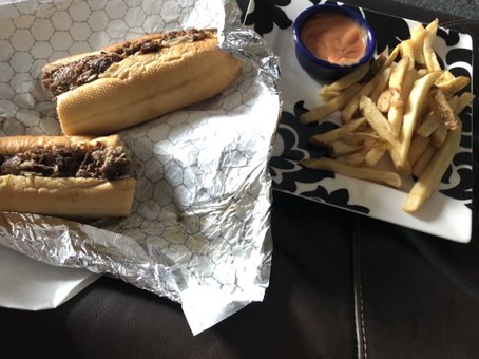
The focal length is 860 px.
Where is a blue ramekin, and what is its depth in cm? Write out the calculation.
Position in the image: (320, 63)
Endpoints: (300, 63), (365, 19)
Size in pixels = sqrt((365 - 300)^2 + (63 - 19)^2) = 78 px
Physical size: about 7.3 cm
Depth = focal length * physical size / size in pixels = 860 * 7.3 / 78 = 80.5 cm
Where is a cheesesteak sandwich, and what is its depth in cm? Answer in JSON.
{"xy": [39, 177], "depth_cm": 69.1}
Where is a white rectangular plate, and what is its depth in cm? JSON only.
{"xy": [304, 97], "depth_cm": 80.6}
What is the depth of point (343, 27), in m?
0.820
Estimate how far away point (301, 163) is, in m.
0.754
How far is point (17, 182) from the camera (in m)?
0.688
